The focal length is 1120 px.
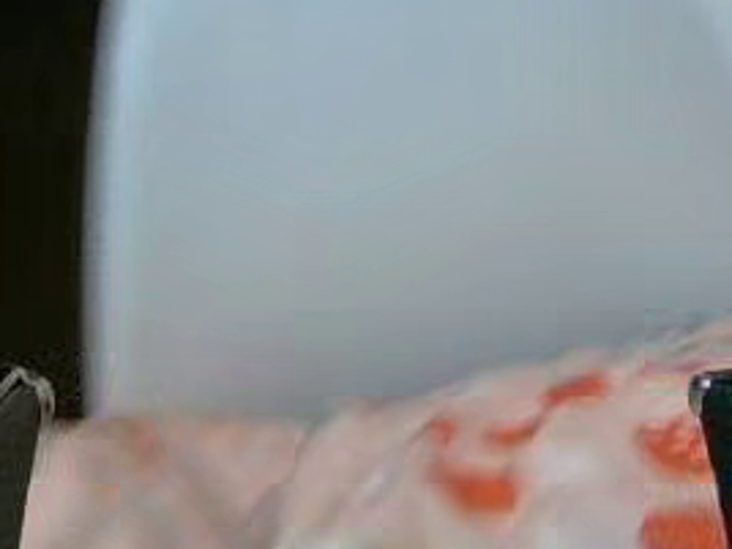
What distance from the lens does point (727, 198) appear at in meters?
0.530

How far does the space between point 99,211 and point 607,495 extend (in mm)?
263

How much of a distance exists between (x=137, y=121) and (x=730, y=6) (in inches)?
10.87

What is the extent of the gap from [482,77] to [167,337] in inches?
7.51

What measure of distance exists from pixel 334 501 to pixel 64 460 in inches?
5.14

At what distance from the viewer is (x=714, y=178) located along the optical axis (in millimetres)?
529

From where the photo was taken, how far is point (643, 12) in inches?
20.39

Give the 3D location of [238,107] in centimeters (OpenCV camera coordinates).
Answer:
(-5.9, -7.8, 51.8)

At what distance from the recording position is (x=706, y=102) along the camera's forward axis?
20.64 inches

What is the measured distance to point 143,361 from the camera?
525 mm

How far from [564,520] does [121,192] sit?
0.251 metres

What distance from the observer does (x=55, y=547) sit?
0.417 meters

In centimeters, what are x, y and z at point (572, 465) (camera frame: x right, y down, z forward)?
(7.4, 6.9, 40.9)

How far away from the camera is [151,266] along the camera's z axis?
0.521 m

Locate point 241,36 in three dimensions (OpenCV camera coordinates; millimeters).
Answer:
(-58, -110, 515)

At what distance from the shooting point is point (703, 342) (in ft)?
1.556

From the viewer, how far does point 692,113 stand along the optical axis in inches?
20.66
